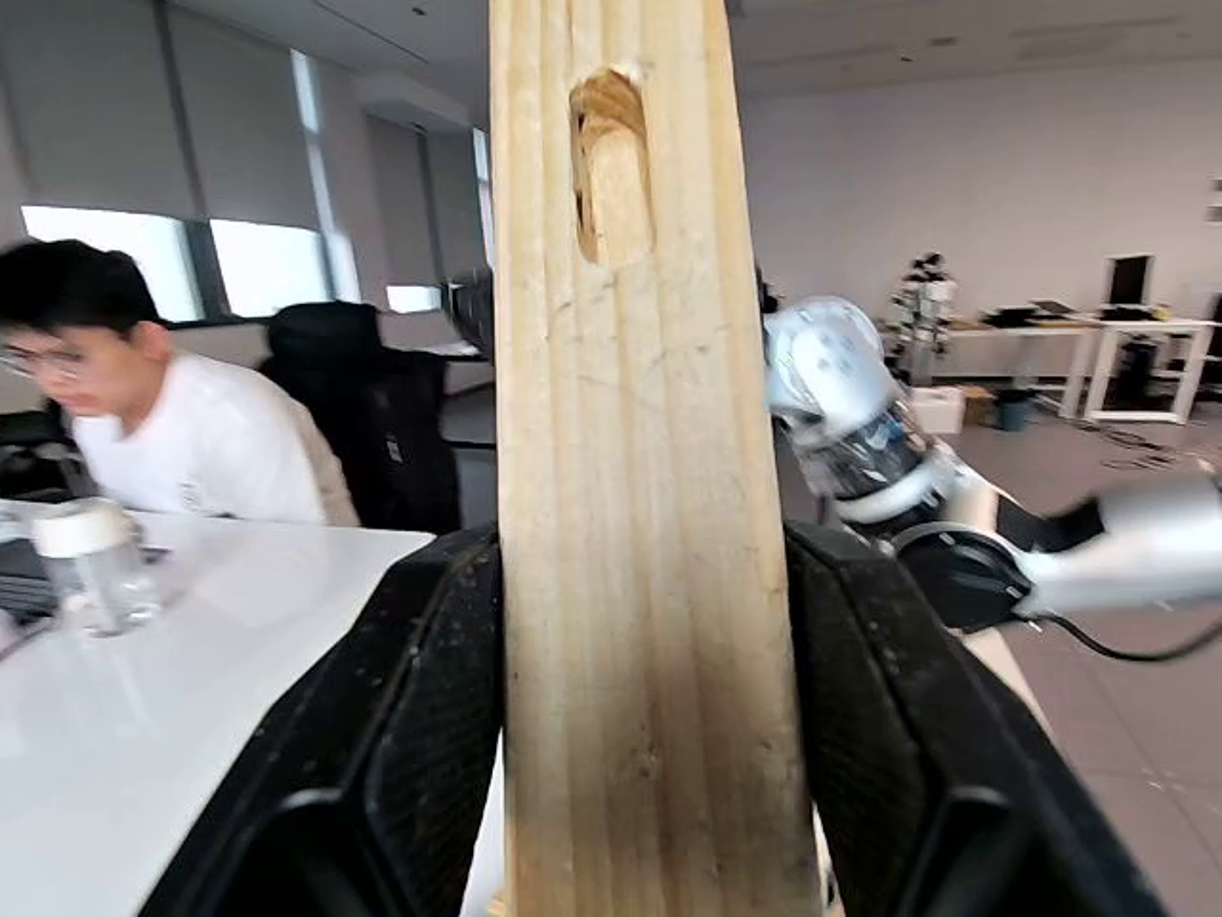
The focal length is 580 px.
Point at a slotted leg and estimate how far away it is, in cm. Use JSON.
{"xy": [640, 480], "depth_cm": 7.8}
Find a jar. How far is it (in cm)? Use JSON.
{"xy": [86, 562], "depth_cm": 63.6}
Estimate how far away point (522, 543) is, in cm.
8.1
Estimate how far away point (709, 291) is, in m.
0.080
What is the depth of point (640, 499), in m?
0.078
